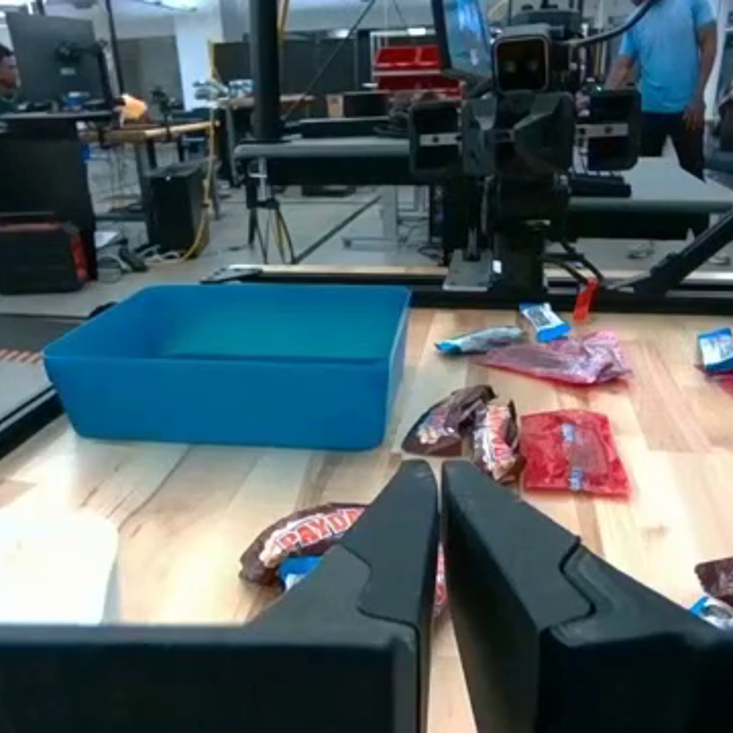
Prompt: Find: distance between gripper tips and the blue bin at 165,365. Use inches.
Response: Around 14.6 inches.

